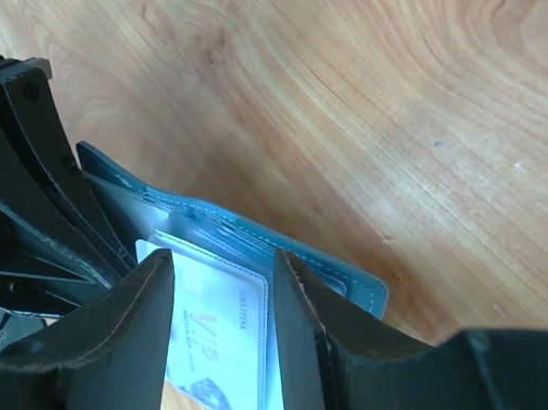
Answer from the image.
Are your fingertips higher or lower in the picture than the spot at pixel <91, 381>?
higher

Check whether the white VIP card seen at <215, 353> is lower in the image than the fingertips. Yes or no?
yes

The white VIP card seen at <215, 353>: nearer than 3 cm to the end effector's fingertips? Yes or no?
no

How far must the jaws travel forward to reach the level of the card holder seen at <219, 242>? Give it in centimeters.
approx. 1.5 cm

